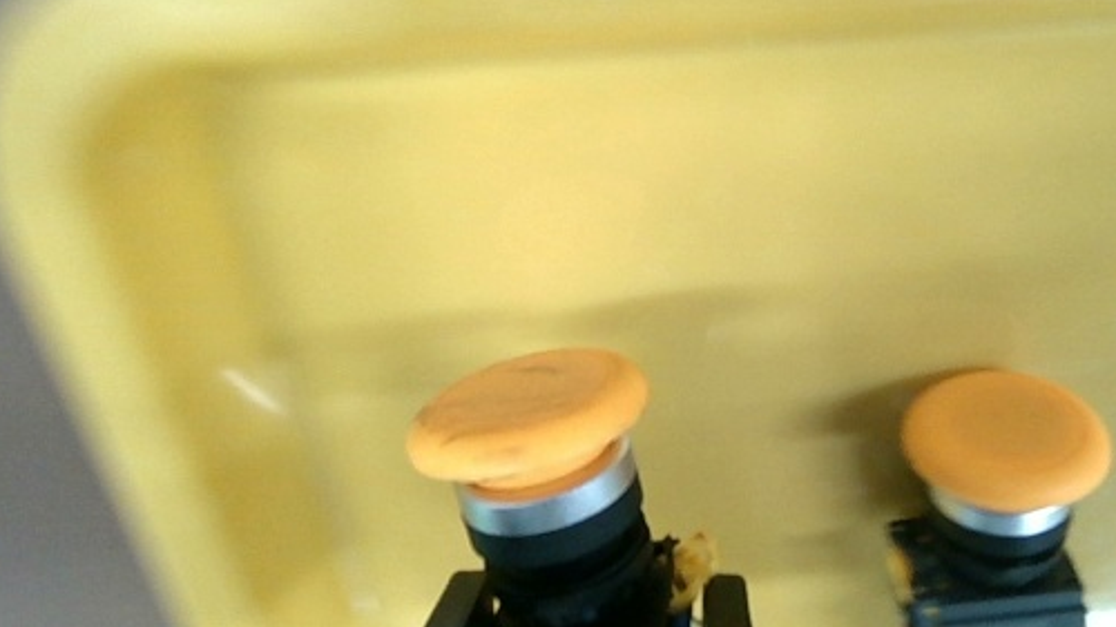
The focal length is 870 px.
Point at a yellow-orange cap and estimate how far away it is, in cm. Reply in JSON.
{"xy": [1003, 440], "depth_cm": 17.8}
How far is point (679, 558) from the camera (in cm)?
16.0
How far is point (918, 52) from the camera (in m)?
0.16
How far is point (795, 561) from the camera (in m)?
0.22
